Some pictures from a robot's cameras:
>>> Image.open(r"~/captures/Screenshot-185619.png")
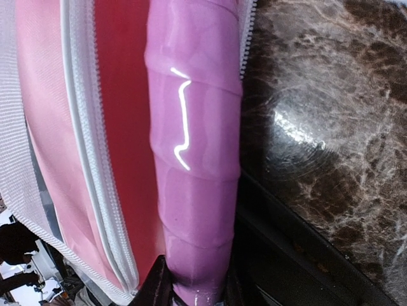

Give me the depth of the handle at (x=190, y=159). 5.6 cm
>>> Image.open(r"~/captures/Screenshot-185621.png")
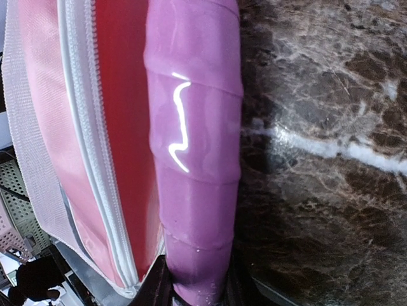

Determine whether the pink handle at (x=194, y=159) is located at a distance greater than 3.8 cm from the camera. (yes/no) yes
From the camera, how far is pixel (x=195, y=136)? 6.1 cm
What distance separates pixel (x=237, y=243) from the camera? 9.5 cm
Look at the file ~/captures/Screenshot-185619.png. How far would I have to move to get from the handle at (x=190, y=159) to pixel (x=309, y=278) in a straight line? 6.4 cm
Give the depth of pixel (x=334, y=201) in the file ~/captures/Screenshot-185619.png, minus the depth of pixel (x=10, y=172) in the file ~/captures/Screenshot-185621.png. -39.5 cm
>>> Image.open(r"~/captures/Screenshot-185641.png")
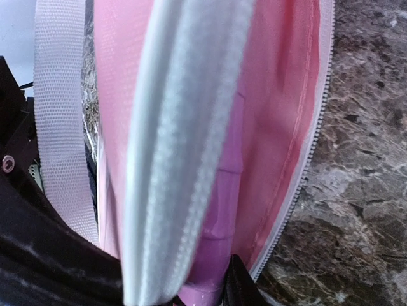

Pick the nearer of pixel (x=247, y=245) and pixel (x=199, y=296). pixel (x=199, y=296)
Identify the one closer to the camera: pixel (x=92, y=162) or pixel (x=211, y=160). pixel (x=211, y=160)
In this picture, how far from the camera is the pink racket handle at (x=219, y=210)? 7.0 cm
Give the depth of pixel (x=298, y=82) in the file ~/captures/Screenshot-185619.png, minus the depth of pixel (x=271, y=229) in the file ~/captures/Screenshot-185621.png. -2.2 cm
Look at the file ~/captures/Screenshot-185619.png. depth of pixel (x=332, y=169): 6.1 cm
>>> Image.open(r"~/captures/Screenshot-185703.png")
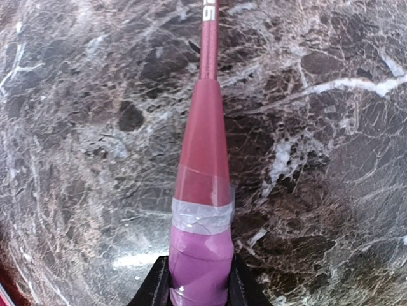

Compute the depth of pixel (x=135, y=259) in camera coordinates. 11.4 cm
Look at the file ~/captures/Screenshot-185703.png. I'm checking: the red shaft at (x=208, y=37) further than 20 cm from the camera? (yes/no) no
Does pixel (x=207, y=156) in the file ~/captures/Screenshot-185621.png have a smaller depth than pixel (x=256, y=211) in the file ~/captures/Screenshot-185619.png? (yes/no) yes
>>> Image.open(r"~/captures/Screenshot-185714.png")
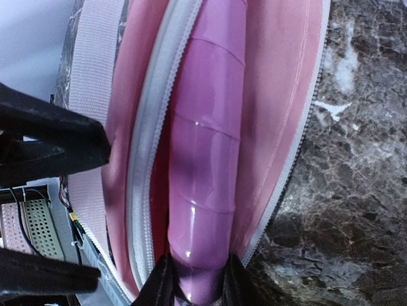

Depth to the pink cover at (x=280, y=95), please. 7.7 cm
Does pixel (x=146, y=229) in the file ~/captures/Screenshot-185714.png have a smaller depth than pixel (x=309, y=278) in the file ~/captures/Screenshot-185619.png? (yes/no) no
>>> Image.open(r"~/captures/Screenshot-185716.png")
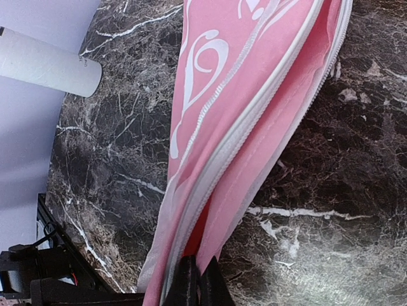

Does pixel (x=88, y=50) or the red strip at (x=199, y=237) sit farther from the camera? pixel (x=88, y=50)
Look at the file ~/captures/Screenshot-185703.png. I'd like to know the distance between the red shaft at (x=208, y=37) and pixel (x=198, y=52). 1.3 cm
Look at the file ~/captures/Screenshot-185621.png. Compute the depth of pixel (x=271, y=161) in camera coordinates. 7.3 cm
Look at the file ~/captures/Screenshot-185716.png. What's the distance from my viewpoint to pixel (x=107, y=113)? 30.2 cm
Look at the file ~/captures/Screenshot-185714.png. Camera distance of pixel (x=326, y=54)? 6.4 cm
